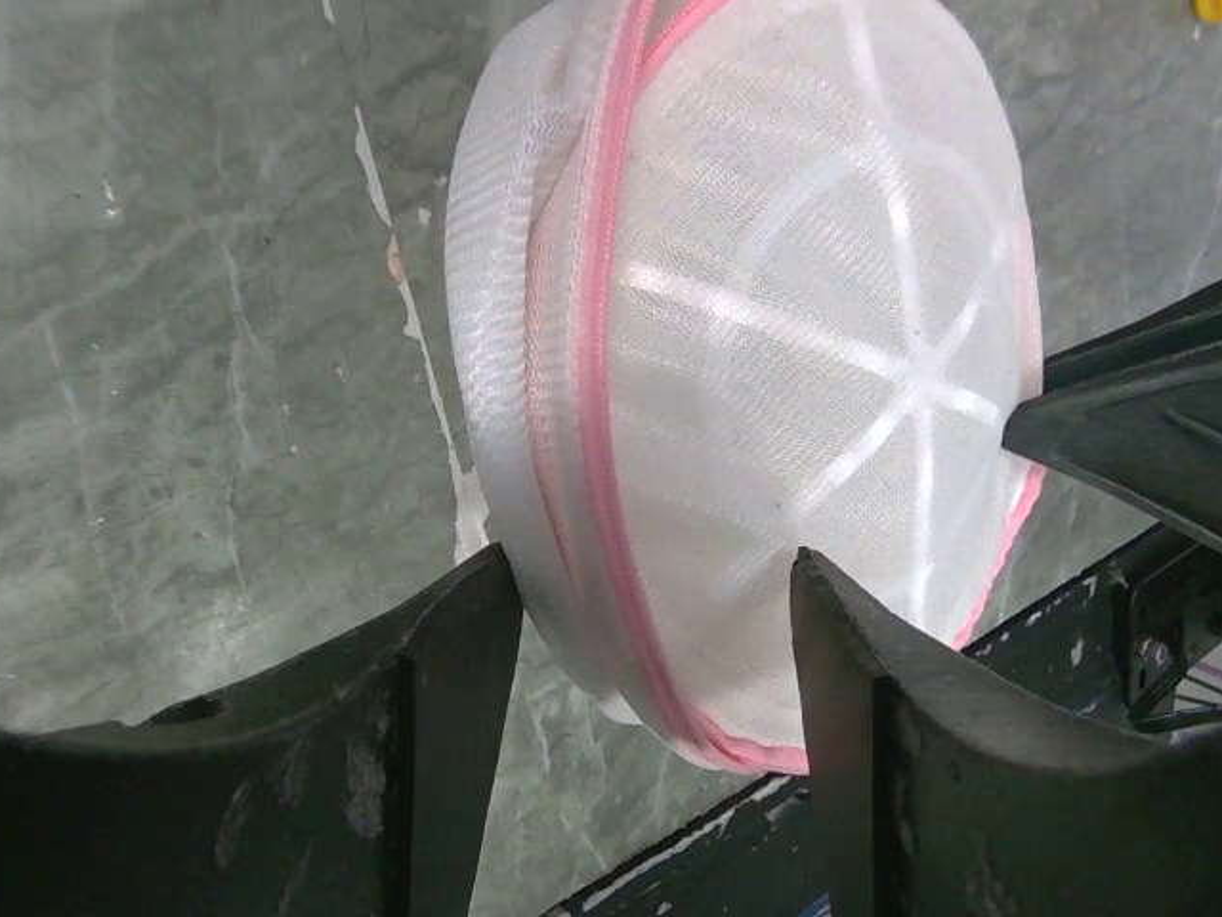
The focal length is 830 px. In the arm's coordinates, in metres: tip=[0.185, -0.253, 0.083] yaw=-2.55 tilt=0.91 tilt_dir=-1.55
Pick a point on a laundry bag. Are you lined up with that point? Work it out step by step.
Laundry bag: pixel (743, 306)
Where the gripper would land if lowered vertically: (655, 560)
Offset right in the image ~ 0.012 m
Offset up in the image ~ 0.045 m
Image right, in the arm's axes = (cos(yaw), sin(yaw)) = (cos(-2.55), sin(-2.55)) = (-0.830, -0.558)
Image up, in the arm's axes = (-sin(yaw), cos(yaw)) = (0.558, -0.830)
Move = offset right * image right + offset up * image up = 0.012 * (-0.830, -0.558) + 0.045 * (0.558, -0.830) = (0.015, -0.044) m
Target = tip + move = (0.185, -0.253) + (0.015, -0.044) = (0.200, -0.297) m
Distance to move = sqrt(0.015**2 + (-0.044)**2) = 0.046 m
Lined up (within 0.02 m)? 0.046 >= 0.02, so no
